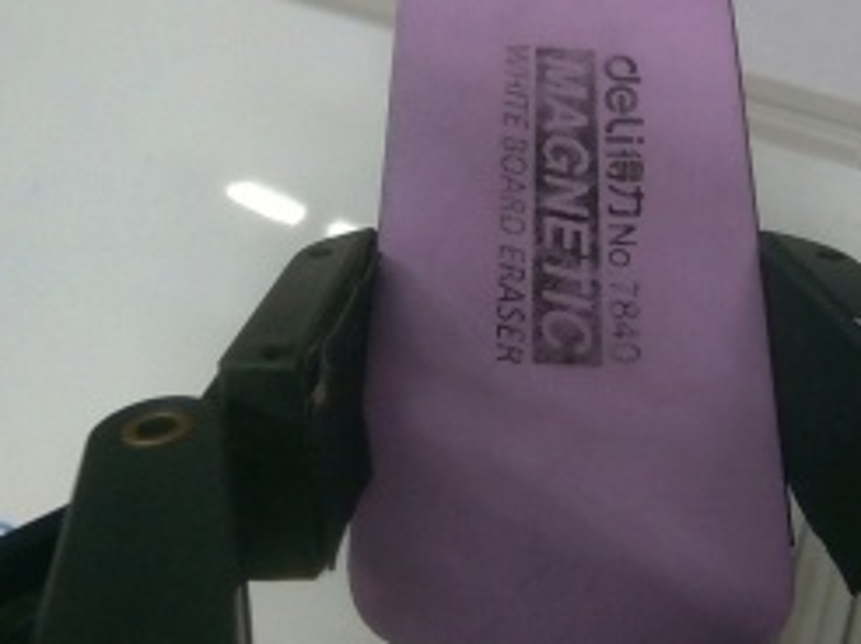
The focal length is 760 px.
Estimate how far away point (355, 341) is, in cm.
8.3
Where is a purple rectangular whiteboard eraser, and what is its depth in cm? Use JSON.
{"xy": [568, 530], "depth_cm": 8.0}
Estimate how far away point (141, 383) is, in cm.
16.4
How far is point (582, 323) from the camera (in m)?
0.087
